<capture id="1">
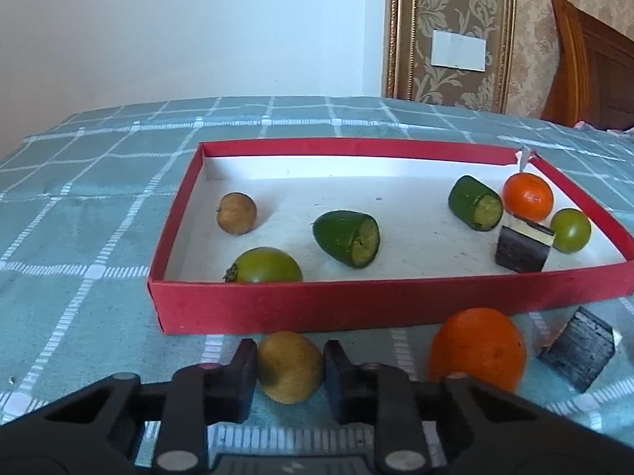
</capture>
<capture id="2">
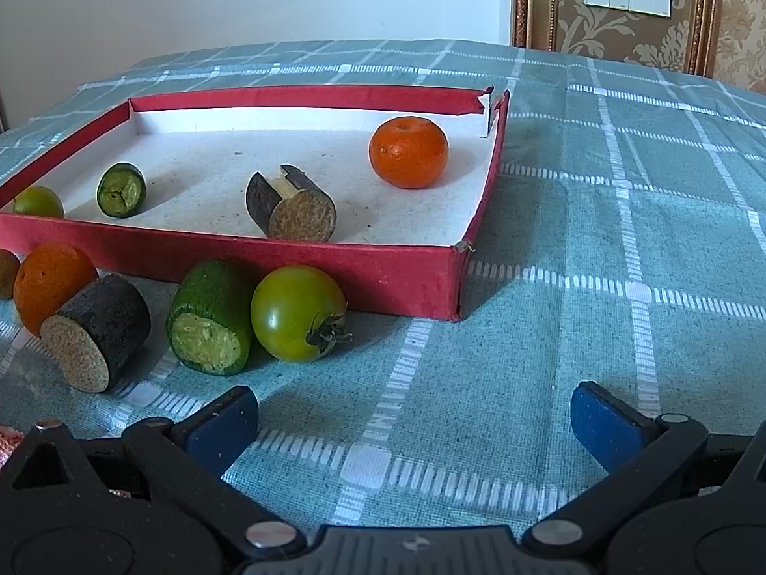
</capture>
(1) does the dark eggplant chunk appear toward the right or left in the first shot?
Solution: right
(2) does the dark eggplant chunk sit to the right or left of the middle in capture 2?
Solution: left
